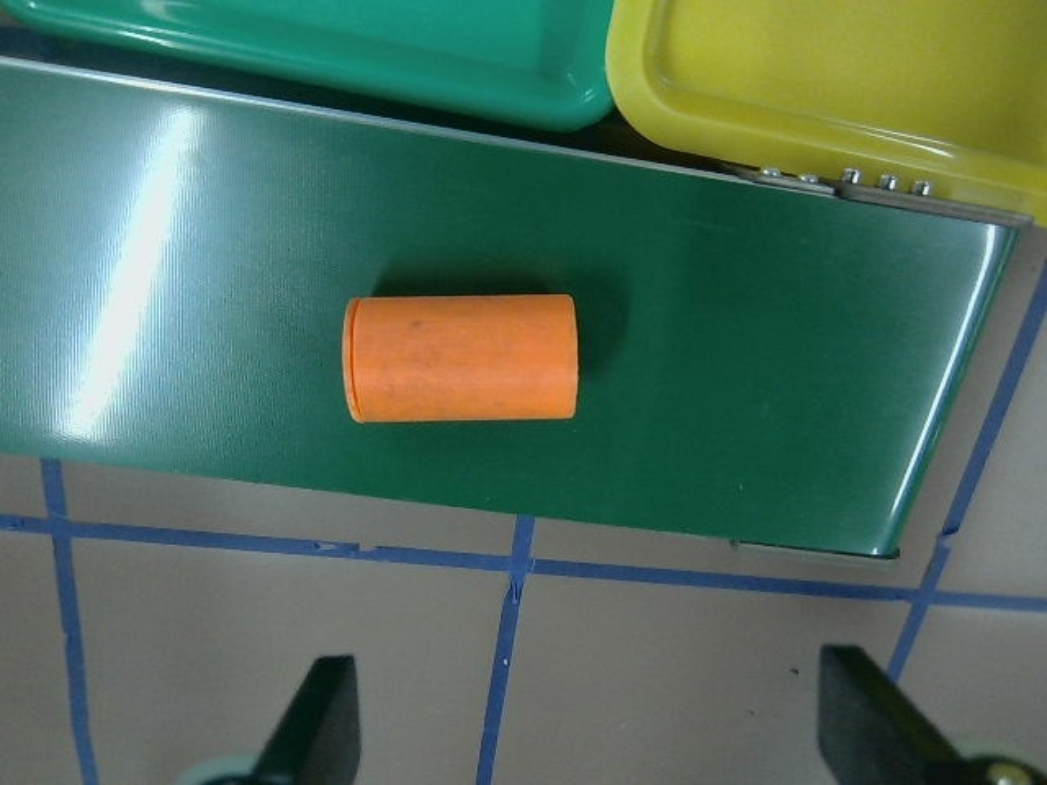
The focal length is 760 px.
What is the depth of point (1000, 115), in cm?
33.8
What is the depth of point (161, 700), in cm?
45.2
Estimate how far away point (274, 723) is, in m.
0.462
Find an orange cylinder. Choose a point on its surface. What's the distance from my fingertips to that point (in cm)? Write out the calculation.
Where the fingertips would meet: pixel (582, 666), depth ~ 16.0 cm
Orange cylinder: pixel (422, 358), depth ~ 26.2 cm
Forward = object depth - fingertip depth = 26.2 - 16.0 = 10.2 cm
Right of the fingertips ~ -4.8 cm
Down from the fingertips ~ -6.9 cm
Distance = sqrt(forward**2 + right**2 + down**2) = sqrt(10.2**2 + (-4.8)**2 + (-6.9)**2) = 13.2 cm
